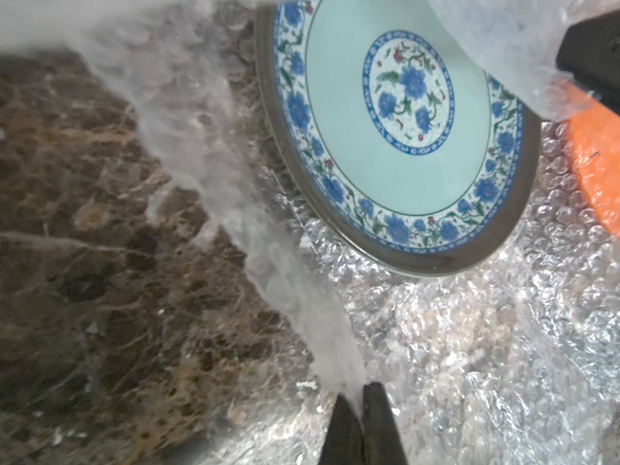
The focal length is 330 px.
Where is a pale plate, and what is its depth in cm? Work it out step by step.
Position in the image: (409, 142)
Endpoints: (281, 3), (499, 245)
Size in the image = √((499 − 281)² + (245 − 3)²) = 326 px
True size ≈ 13.5 cm
Depth = focal length × true size ÷ size in the image = 330 × 13.5 ÷ 326 = 13.7 cm
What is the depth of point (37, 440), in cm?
8.8
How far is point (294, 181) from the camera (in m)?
0.12
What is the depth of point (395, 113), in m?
0.14
